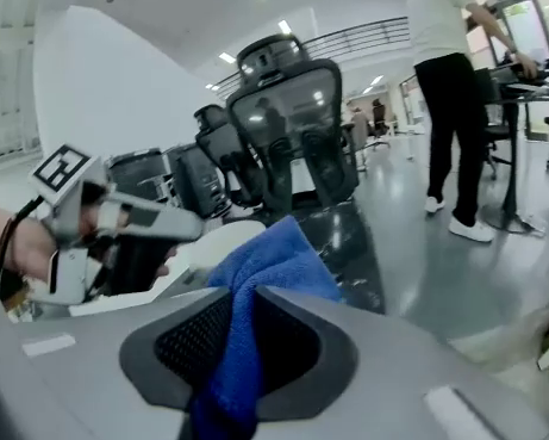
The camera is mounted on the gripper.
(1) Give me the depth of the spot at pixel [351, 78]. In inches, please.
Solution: About 158.6 inches from the camera.
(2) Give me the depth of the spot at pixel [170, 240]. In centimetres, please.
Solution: I'd say 16.2 centimetres.
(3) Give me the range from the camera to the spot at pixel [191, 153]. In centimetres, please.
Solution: 184.0 centimetres or so.
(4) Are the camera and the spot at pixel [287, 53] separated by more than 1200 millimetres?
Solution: no
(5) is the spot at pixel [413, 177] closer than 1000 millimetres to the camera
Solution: no
